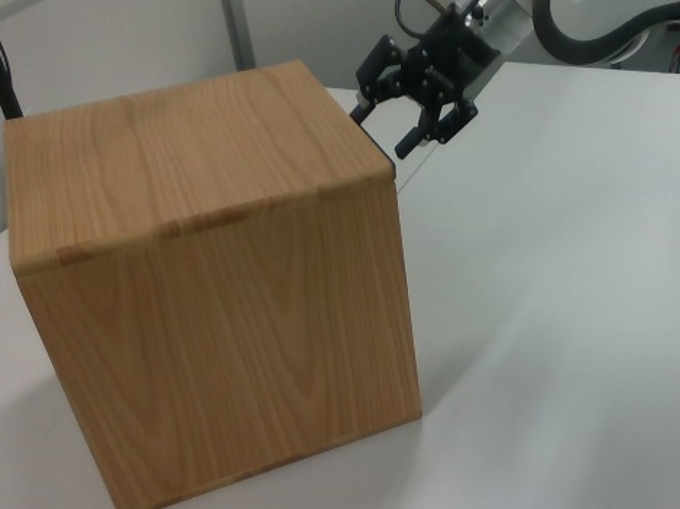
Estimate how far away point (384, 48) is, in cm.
93.6
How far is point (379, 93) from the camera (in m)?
0.96
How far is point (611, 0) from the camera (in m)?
0.78
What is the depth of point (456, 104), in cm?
100.9
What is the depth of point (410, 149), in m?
1.03
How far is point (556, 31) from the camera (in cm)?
80.0
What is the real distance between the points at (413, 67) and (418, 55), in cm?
1.4
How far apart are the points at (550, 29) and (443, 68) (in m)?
0.16
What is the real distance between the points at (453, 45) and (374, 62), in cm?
8.8
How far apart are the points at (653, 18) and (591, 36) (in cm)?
5.6
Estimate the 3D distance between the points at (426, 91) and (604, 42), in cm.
24.4
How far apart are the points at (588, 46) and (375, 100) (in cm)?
26.5
